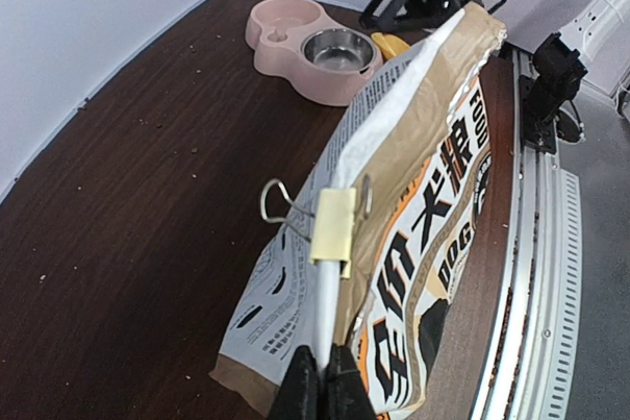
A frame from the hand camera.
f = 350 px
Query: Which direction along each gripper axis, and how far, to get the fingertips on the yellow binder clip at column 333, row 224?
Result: 0.1 in to the right, 1.3 in up and 0.9 in forward.
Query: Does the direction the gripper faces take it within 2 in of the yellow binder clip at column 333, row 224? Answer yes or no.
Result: Yes.
